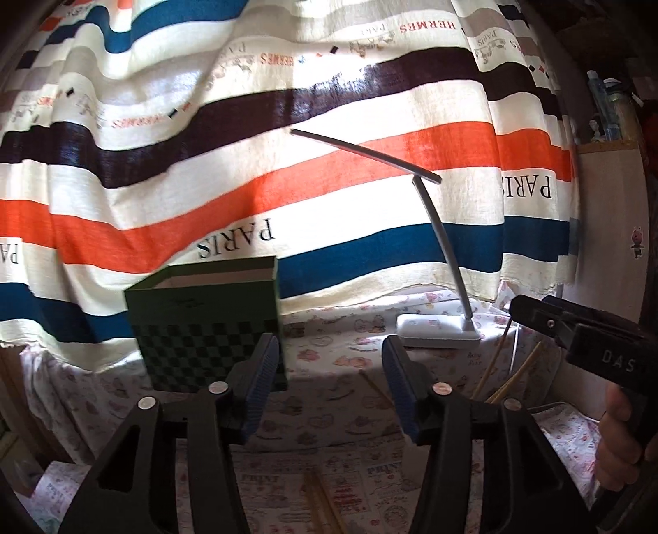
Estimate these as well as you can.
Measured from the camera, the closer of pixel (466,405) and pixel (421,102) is pixel (466,405).
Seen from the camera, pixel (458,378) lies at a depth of 33.5 cm.
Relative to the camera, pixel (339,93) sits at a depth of 31.3 cm.
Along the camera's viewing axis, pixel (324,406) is 30.2 cm out.
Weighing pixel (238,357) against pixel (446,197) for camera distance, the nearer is pixel (238,357).
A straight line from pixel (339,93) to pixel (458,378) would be 47.7 cm long.
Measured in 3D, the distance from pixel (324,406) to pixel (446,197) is 33.1 cm.
